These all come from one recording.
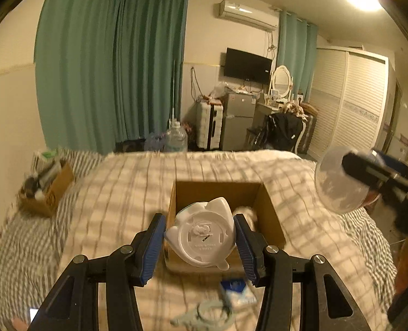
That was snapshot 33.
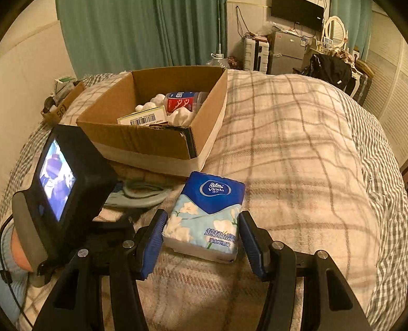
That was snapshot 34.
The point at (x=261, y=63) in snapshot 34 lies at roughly 1478 millimetres from the camera.
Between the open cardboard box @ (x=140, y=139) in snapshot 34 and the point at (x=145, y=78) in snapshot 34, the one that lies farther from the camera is the point at (x=145, y=78) in snapshot 34.
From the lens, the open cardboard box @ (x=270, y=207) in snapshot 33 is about 336 millimetres away.
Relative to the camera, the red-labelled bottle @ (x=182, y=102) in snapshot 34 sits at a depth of 273 millimetres.
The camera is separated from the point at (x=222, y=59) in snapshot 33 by 1959 millimetres.
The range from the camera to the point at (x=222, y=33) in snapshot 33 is 1764 millimetres.
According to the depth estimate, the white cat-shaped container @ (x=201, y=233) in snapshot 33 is 100 millimetres from the camera.
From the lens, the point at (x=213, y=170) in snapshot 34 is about 233 millimetres away.
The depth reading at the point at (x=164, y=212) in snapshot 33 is 402 millimetres.
